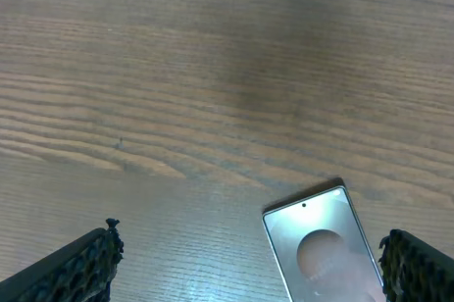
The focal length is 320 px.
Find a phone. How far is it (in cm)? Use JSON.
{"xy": [320, 245], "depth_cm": 27.2}
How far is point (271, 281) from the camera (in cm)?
27.7
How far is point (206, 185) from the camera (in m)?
0.291
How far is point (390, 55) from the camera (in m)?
0.304
